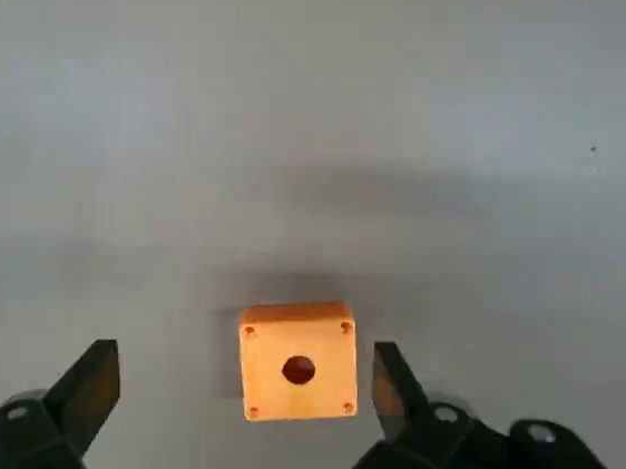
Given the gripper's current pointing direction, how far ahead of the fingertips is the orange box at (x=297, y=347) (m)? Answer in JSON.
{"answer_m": 0.123}
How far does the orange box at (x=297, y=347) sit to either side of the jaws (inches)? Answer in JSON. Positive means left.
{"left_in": -0.9}
